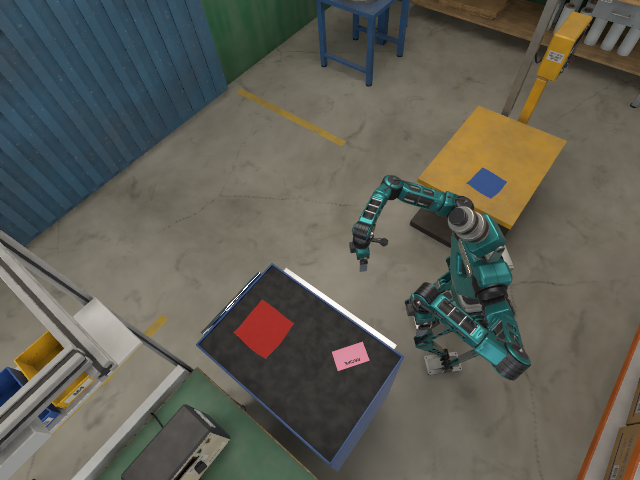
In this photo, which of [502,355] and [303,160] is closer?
[502,355]

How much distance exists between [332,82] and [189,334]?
2703 mm

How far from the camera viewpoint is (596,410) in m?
2.211

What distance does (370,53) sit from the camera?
3505 mm

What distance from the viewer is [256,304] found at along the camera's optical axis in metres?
1.650

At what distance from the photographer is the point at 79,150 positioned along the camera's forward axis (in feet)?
9.848

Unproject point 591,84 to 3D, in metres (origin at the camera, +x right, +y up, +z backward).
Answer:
(2.489, 1.426, -3.605)

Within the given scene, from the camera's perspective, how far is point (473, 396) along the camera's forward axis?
2292 millimetres

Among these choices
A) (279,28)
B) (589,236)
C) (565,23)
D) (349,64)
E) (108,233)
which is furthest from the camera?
(279,28)

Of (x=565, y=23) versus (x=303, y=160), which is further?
(x=303, y=160)

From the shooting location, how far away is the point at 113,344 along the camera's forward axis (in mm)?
1039

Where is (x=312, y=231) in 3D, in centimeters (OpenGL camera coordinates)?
(-5.7, 6.4, -296.9)

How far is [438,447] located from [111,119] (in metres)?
3.246

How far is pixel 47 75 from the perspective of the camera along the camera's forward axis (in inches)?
101.42

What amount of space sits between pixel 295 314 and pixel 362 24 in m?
3.888

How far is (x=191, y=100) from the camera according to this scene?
359.7cm

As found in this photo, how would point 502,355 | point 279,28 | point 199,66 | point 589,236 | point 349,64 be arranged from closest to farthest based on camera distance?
point 502,355 → point 589,236 → point 199,66 → point 349,64 → point 279,28

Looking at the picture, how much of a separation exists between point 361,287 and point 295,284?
43.16 inches

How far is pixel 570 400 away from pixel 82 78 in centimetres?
376.4

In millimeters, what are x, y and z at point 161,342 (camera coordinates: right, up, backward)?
(-1045, -676, -2592)

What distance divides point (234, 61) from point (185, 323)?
2.622 meters

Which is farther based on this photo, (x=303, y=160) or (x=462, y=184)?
(x=303, y=160)

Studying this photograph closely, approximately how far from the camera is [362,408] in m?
1.411
